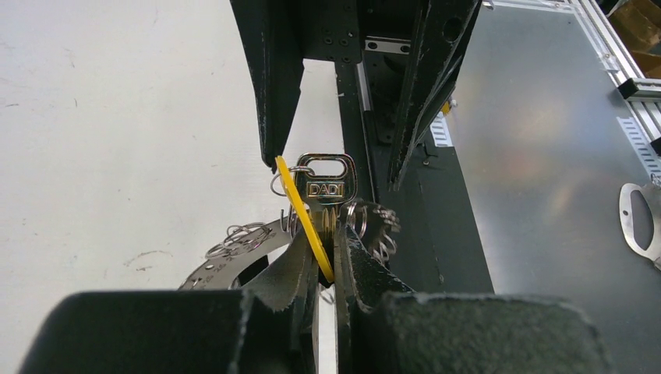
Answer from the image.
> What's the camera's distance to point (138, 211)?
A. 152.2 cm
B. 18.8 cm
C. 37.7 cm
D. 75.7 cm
C
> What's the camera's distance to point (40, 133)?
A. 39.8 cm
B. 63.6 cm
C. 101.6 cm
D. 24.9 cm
A
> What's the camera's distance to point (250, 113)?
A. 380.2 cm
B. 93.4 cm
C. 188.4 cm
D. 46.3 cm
D
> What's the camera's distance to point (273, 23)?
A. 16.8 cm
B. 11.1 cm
A
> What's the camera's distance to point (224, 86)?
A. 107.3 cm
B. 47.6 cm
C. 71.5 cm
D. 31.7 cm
B
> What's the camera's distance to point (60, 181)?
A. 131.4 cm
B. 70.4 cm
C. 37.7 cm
C
